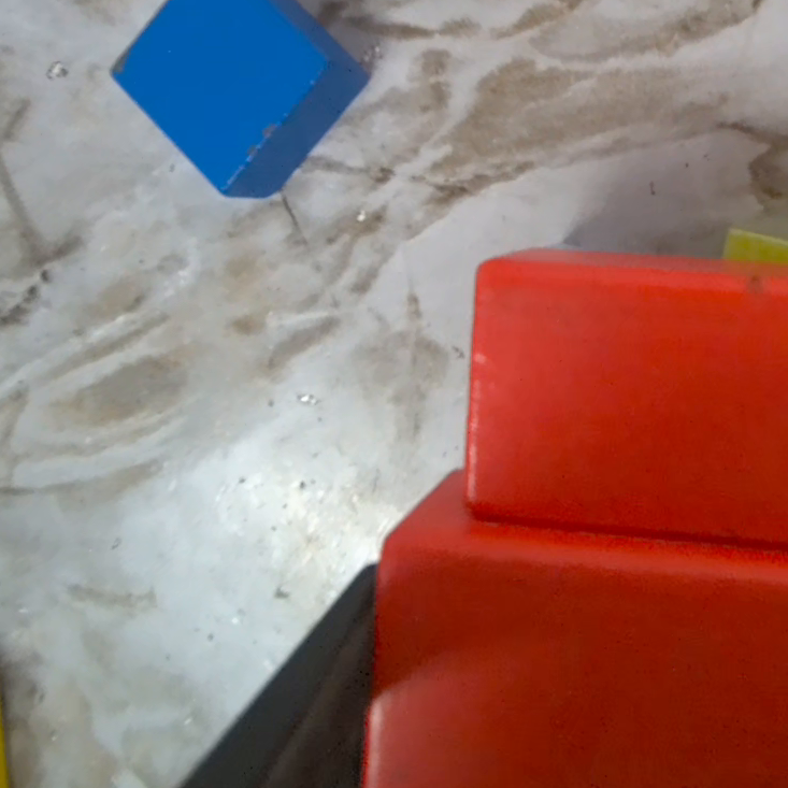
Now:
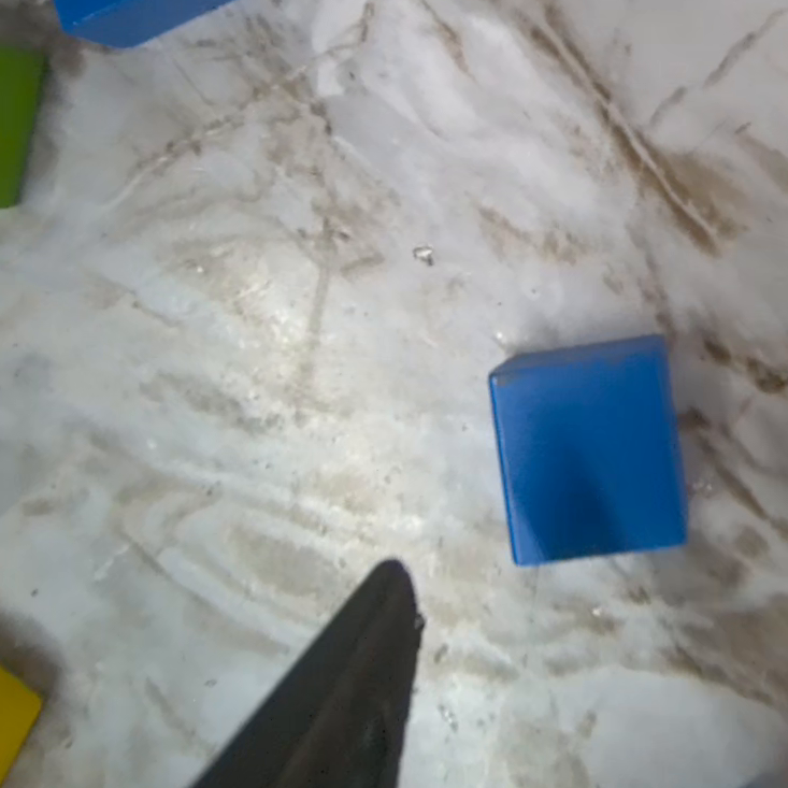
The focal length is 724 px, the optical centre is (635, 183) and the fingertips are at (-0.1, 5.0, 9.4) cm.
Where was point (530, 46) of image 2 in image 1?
out of view
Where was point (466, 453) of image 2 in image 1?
[183, 187]
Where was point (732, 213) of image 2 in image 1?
out of view
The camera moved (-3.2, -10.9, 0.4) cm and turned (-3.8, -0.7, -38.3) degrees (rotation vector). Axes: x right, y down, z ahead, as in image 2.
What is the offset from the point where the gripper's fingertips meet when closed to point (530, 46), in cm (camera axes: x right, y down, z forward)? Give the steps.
In image 1: out of view, so can't triangulate
Estimated depth: about 13.6 cm
Right of the camera: about -2.0 cm
Down from the camera: about -2.4 cm
From the fingertips = (right, down, depth) - fingertips = (-2.0, -2.4, 13.6) - (-0.1, 5.0, 9.4) = (-1.9, -7.4, 4.2) cm
Would the fingertips close on that exact spot? no
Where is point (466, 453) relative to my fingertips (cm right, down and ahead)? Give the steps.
In image 1: (183, 187)
Lens distortion: small
With the camera's turn undone = (183, 187) rotated by (3.8, 0.7, 38.3) degrees = (299, -138)
Parallax in y = -138 - 453 = -591 px
Pixels from centre = -138 - 183 = -321 px
Depth = (focal length * move down - pixels from centre * move ahead) / parallax = (724 * (-10.9) - (-321) * 0.4) / (-591) = (-7891.6 - (-128.4)) / (-591) = -7763.2 / (-591) = 13.1 cm
Right of the camera: about -3.1 cm
Down from the camera: about 4.6 cm
From the fingertips = (right, down, depth) - fingertips = (-3.1, 4.6, 13.1) - (-0.1, 5.0, 9.4) = (-3.0, -0.4, 3.7) cm
Would the fingertips close on that exact spot? no
